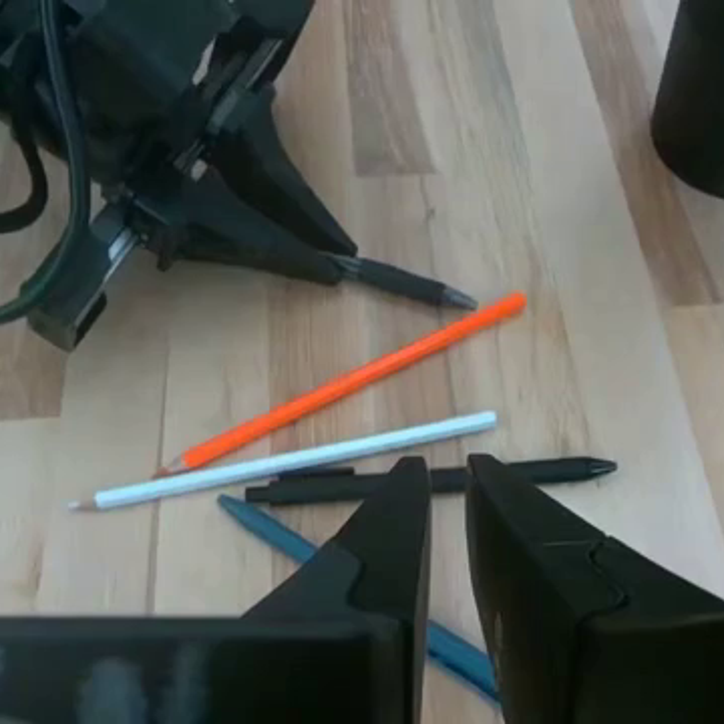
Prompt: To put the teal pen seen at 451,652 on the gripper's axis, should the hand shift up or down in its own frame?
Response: down

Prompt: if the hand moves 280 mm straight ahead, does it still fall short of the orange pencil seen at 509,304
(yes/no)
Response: No

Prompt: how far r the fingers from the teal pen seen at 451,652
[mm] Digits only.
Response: 149

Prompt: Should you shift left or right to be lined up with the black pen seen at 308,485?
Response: left

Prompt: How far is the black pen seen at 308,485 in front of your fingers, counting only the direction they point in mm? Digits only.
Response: 127

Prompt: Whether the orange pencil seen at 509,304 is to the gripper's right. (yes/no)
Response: Yes

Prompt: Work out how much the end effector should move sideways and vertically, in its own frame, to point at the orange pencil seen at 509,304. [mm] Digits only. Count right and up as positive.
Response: 45, -21

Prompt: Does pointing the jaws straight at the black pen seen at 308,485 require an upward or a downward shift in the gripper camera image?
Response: down

